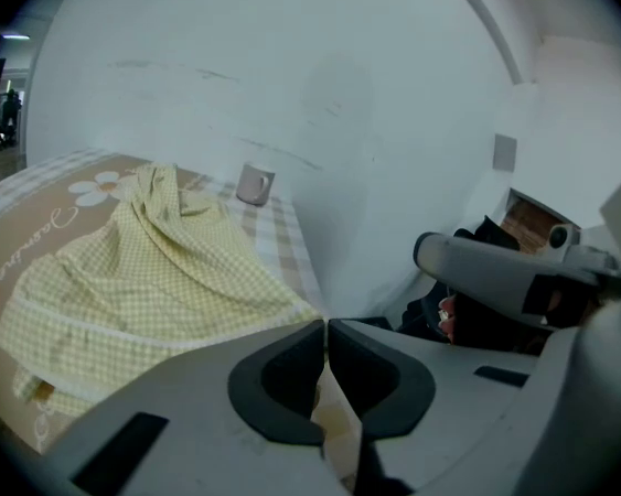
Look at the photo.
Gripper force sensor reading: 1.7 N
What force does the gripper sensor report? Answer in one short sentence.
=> The gripper force sensor reports 1.7 N.
Which sits further from the lens, the spot at (430, 181) or the cup at pixel (255, 184)?
=> spot at (430, 181)
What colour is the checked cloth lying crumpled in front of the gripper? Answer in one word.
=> Yellow
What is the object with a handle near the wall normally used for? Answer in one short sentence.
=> It is normally used for drinking beverages.
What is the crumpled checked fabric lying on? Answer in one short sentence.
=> It is lying on a table covered with a patterned tablecloth.
